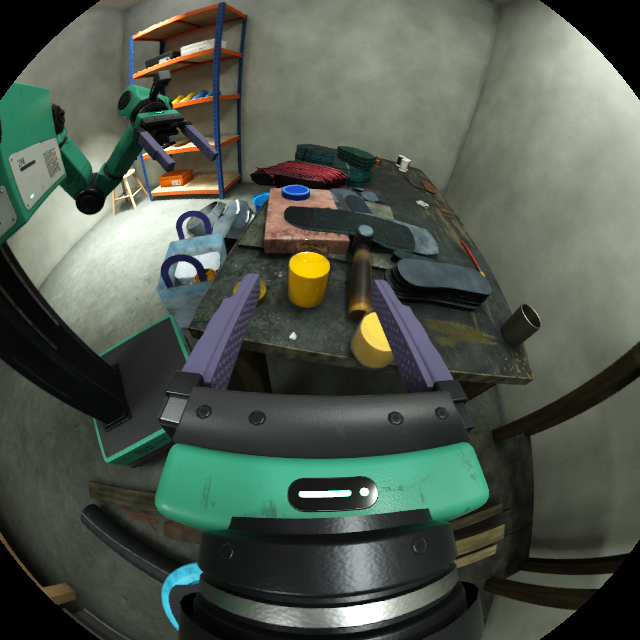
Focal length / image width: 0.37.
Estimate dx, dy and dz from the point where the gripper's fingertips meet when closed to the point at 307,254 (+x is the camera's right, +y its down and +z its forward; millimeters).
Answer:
(-16, -74, 176)

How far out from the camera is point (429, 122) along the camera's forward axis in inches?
52.72

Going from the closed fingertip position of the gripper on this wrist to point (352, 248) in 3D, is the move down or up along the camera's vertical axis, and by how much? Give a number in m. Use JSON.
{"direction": "up", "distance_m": 0.114}

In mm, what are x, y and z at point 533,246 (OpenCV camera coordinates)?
(1093, -376, 800)

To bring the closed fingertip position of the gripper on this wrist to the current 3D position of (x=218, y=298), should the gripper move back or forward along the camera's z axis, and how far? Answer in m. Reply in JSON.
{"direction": "forward", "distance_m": 0.190}

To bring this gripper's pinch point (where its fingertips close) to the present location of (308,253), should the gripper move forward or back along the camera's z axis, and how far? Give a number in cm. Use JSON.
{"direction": "forward", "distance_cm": 17.7}

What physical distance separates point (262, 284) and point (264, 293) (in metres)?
0.020

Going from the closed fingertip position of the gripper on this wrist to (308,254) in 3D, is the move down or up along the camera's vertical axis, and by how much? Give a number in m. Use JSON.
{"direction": "up", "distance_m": 0.074}

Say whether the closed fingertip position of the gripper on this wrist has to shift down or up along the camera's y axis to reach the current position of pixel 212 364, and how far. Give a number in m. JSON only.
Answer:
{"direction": "down", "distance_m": 0.042}

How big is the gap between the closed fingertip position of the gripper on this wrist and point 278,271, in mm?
260

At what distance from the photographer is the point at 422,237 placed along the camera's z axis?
1.729 feet

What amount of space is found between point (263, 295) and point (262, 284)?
0.94 inches

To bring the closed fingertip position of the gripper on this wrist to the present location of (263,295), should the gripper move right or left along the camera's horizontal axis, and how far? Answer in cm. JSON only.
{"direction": "left", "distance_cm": 8.5}

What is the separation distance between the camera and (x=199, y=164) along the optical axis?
73.12 inches

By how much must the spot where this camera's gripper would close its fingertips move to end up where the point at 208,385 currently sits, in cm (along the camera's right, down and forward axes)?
(-3.9, 4.8, -8.9)

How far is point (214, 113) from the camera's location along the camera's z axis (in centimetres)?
113.3

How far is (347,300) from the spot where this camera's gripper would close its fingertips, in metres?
0.225

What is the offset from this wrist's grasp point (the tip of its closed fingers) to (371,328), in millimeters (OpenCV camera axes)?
(69, 35, 131)

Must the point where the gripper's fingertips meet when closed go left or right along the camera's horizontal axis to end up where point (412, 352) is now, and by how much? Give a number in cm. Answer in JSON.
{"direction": "right", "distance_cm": 4.4}

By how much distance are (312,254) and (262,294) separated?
0.098 meters
